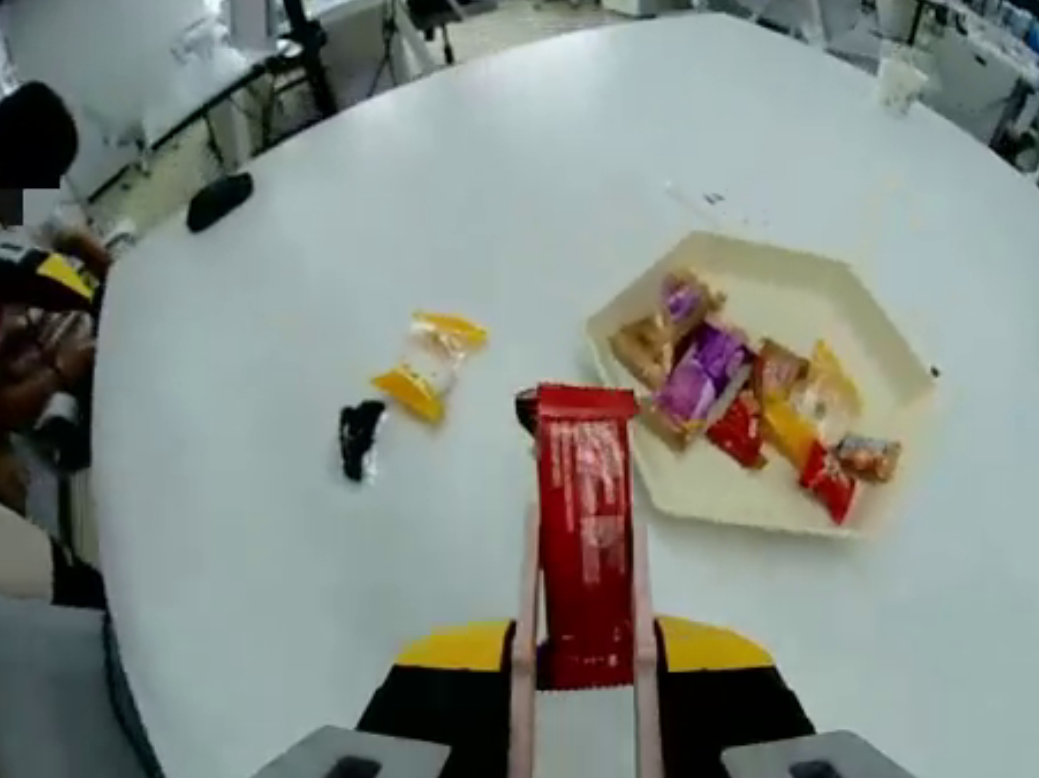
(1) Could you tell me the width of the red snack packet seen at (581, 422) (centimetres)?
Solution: It measures about 2.5 cm.
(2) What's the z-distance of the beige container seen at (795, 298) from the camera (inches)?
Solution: Its depth is about 12.5 in.
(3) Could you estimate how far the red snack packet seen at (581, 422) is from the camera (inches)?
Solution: 5.6 in from the camera.
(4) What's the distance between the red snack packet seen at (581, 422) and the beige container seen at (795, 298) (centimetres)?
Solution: Approximately 24.1 cm.
